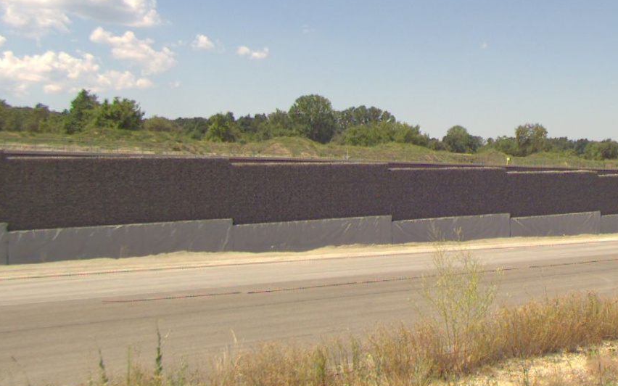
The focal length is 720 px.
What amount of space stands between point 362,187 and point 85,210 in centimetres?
1492

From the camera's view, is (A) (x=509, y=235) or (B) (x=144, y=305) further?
(A) (x=509, y=235)

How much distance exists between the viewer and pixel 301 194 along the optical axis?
39821 millimetres

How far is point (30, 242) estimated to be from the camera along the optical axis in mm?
33146

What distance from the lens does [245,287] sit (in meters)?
23.7

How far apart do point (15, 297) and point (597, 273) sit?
63.4 ft

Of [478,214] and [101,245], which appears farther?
[478,214]

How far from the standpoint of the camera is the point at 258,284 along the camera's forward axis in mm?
24226

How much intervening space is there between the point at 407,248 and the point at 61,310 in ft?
69.0

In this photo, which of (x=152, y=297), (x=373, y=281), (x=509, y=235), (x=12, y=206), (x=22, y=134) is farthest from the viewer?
(x=22, y=134)

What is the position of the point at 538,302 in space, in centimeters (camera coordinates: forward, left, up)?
(1933, -636, -295)

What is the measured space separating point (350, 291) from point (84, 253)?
1621 cm

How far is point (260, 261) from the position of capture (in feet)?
105

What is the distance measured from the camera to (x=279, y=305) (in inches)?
786

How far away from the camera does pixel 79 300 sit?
21681 millimetres

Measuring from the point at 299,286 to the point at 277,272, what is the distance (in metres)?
4.30

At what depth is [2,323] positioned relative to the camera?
18.4 m

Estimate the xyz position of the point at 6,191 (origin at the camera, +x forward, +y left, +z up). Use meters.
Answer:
(32.96, 12.47, 0.13)

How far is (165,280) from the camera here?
2603cm

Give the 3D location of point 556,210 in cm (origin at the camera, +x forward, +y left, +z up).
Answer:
(5013, -1791, -122)

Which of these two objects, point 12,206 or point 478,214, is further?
point 478,214

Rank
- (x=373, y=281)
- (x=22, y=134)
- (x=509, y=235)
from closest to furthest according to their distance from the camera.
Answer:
(x=373, y=281) < (x=509, y=235) < (x=22, y=134)

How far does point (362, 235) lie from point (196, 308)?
73.8 feet
